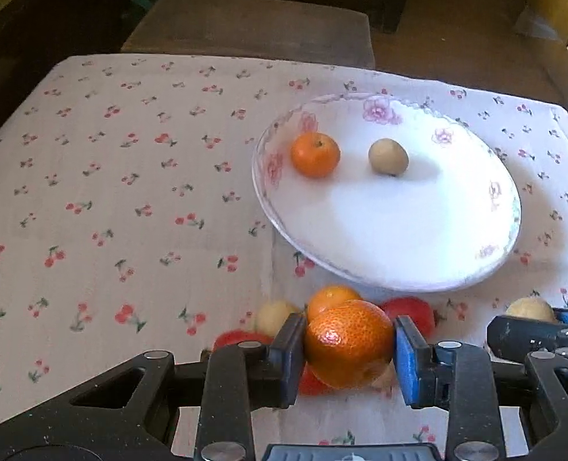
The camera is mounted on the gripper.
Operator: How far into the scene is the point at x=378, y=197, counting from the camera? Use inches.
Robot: Roughly 12 in.
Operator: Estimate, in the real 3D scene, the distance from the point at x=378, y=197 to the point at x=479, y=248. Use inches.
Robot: Roughly 3 in.
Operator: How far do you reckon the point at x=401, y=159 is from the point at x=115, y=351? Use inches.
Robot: Roughly 9 in.
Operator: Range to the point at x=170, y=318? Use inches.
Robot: Roughly 9 in.
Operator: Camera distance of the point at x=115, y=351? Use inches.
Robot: Roughly 9 in.
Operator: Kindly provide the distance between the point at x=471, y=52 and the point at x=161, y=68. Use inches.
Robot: Roughly 36 in.
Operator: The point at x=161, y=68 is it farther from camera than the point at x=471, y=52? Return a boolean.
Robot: False
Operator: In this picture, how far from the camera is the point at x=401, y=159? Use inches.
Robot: Roughly 12 in.
